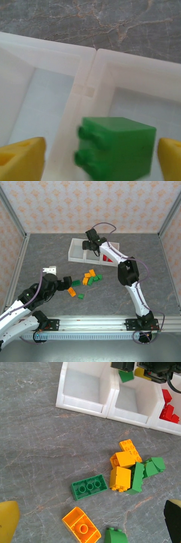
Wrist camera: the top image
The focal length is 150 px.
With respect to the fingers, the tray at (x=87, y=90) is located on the left.
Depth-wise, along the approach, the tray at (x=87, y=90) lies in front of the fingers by 3 centimeters.
